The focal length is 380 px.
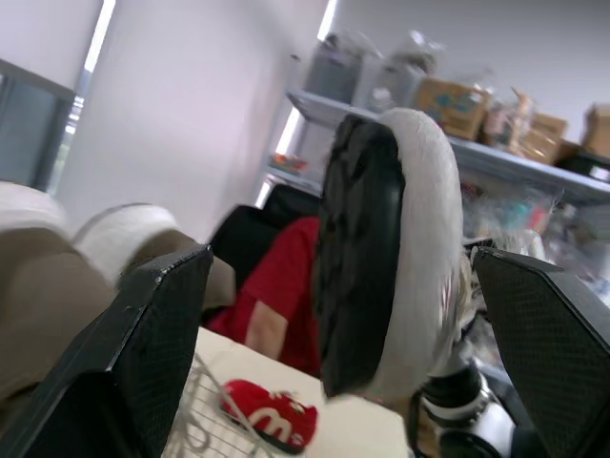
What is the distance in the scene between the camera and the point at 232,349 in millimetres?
752

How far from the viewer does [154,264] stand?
8.0cm

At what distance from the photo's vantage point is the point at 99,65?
0.921 m

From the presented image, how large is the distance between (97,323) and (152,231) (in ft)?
0.679

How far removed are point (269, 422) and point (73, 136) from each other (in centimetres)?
82.6

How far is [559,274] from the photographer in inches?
2.88

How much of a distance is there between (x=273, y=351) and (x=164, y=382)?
0.827m

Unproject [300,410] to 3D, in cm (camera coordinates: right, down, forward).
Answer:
(-0.9, 26.2, 52.0)

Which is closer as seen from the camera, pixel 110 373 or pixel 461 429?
pixel 110 373

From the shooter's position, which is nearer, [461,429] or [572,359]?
[572,359]

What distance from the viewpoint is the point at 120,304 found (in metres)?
0.067

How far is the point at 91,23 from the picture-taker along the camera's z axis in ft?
2.937

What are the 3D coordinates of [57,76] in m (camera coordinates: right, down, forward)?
(-0.585, -0.349, 0.856)

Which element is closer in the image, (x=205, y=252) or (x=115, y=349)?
(x=115, y=349)

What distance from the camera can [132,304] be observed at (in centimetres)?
6.7

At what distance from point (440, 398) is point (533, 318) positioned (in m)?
0.301

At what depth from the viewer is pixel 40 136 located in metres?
0.856

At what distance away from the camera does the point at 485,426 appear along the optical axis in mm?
334

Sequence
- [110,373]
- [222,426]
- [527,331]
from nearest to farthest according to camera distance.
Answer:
[110,373] < [527,331] < [222,426]

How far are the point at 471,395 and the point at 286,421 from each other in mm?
273

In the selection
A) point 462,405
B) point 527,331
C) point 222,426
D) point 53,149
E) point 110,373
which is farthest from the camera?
point 53,149

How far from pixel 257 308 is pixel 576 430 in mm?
879

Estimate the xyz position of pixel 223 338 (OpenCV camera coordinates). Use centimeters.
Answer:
(-17.7, 23.8, 78.2)
